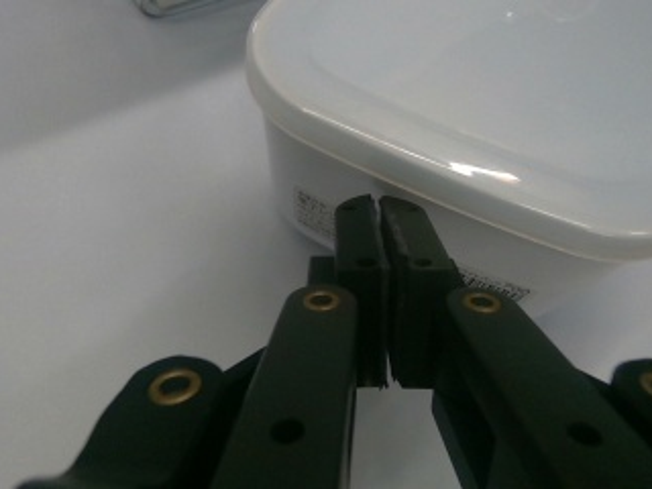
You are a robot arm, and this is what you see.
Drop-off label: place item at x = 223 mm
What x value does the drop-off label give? 223 mm
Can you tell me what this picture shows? A black gripper with its jaws together is in front of a glossy, rounded-corner container on a plain pale surface, with part of a clear object at the top edge.
Which one is closer to the lens, the white lidded container at column 483, row 153 or the point at column 642, row 382, in this image? Answer in a sentence. From the camera's viewpoint, the closer of the white lidded container at column 483, row 153 and the point at column 642, row 382 is the point at column 642, row 382.
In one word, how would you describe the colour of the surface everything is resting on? White
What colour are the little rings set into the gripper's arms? Gold or brass-coloured
How far away does the point at column 64, row 304 sit from the point where this was shot? A rough figure will do. Answer in a sentence. Measured from the camera, the point at column 64, row 304 is 138mm away.
